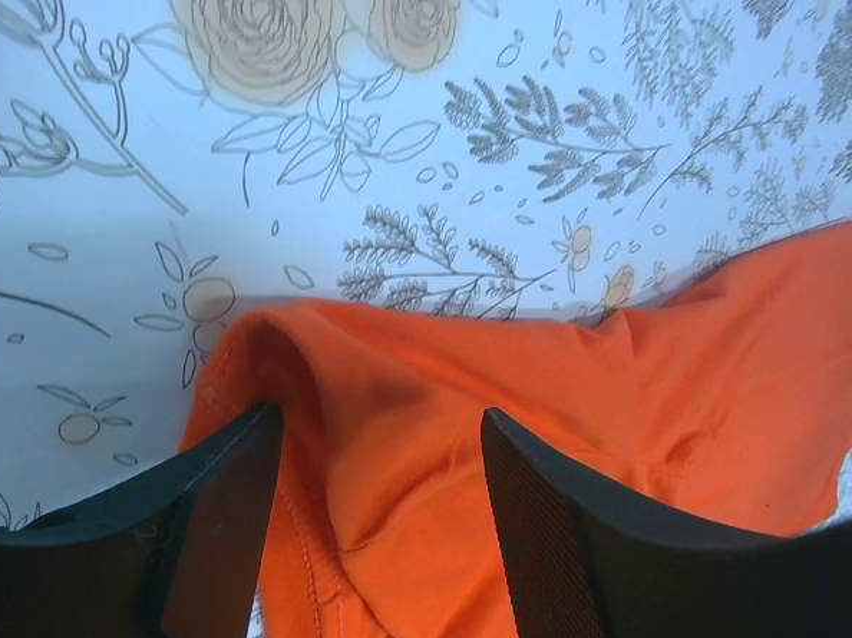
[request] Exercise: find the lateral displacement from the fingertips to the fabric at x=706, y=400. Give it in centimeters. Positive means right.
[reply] 17.1
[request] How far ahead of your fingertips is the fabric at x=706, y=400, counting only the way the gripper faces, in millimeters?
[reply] 86
